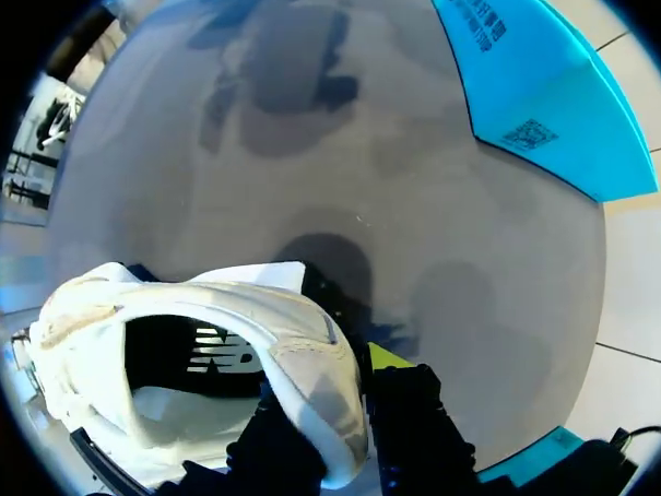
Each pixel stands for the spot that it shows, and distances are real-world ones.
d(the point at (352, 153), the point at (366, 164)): 1.3 cm
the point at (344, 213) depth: 15.6 cm
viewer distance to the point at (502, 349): 15.5 cm
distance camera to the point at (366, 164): 15.8 cm
